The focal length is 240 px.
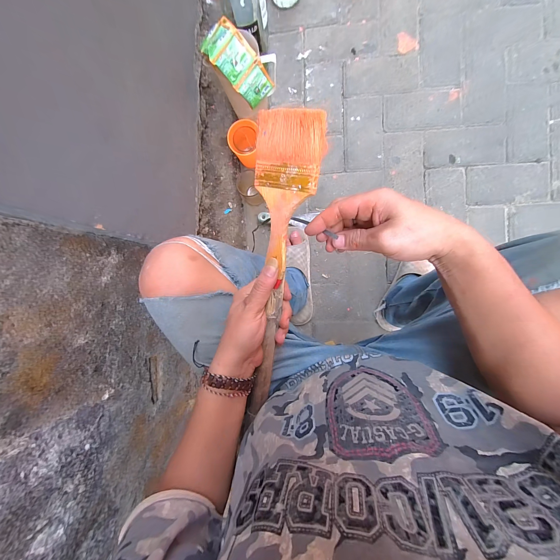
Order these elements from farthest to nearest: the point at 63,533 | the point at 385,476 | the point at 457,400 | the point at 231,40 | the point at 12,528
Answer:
the point at 231,40 > the point at 63,533 > the point at 12,528 > the point at 457,400 > the point at 385,476

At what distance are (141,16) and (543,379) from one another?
2.613 ft

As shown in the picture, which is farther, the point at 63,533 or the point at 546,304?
the point at 63,533

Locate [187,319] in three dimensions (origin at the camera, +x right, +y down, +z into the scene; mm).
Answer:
(-112, 49, 297)

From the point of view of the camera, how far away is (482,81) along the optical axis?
2.189 feet

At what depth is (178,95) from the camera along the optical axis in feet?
1.918

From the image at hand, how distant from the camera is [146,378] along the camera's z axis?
49.7 cm

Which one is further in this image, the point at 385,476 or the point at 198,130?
the point at 198,130

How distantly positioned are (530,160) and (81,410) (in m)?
1.116

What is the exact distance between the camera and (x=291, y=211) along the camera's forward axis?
0.253 meters

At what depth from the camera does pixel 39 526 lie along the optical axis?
29.6 centimetres

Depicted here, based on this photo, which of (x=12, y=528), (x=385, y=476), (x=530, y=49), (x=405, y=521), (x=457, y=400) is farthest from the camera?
(x=530, y=49)

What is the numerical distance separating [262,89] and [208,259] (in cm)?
49.6

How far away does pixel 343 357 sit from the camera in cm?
32.3

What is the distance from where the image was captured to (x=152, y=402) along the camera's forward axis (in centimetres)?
51.2

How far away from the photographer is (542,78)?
654 millimetres

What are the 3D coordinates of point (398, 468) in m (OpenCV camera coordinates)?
(0.093, 0.148, 0.191)

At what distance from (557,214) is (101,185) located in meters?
1.036

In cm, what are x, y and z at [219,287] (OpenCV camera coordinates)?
(-7.8, 0.9, 31.5)

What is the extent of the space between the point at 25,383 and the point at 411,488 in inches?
15.85

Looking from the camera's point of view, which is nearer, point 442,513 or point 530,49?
point 442,513

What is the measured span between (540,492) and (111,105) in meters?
0.654

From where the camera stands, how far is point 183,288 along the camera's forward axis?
28.7cm
